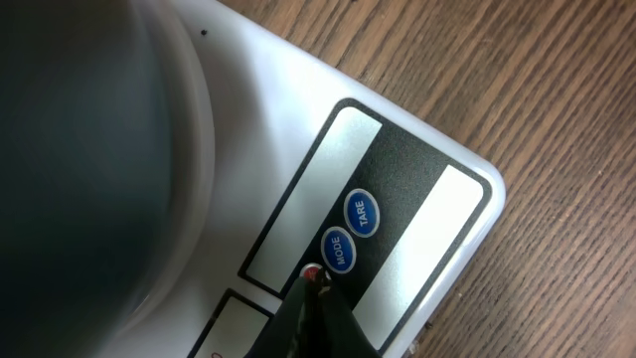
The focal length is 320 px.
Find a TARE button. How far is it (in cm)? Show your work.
Pixel: (361, 204)
Endpoints: (361, 189), (361, 237)
Size in pixels = 237 - 189 = 48 px
True size: about 1.5 cm
Distance = focal length * true size / size in pixels = 320 * 1.5 / 48 = 10.0 cm
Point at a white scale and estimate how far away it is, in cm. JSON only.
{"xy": [316, 140], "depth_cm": 10.2}
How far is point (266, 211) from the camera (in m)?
0.105
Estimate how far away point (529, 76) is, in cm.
11.0
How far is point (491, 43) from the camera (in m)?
0.112
